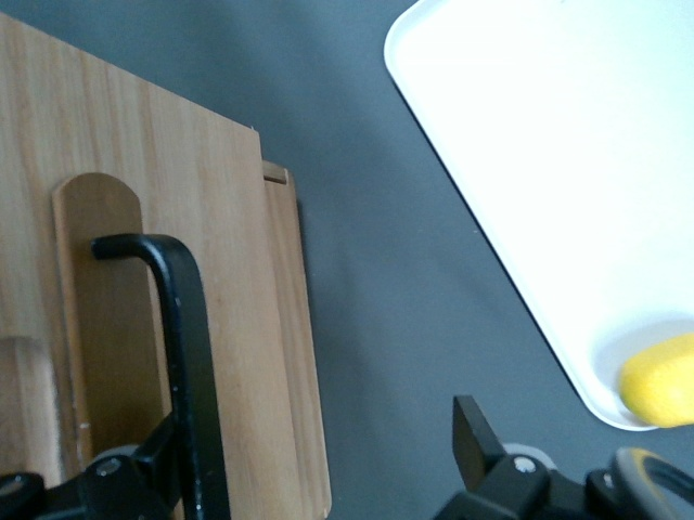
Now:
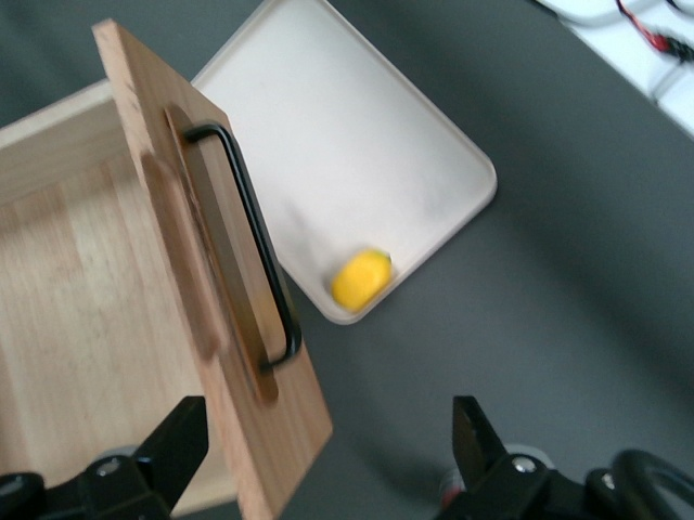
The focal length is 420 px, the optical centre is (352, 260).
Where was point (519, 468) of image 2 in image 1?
on the gripper
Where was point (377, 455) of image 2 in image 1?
out of view
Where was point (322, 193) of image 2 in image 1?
[633, 215]
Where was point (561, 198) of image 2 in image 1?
out of view
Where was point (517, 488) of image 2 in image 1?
on the gripper
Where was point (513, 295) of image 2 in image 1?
out of view
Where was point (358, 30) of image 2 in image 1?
out of view
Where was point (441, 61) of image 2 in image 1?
out of view
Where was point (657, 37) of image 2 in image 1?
out of view
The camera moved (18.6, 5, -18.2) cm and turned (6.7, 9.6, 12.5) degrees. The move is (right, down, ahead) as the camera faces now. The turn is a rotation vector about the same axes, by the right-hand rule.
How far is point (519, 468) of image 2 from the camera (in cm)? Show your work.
In image 1: it moves with the camera, so can't triangulate
Depth ≈ 9.3 cm
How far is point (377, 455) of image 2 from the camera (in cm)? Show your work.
In image 1: out of view, so can't triangulate
Depth ≈ 51.6 cm
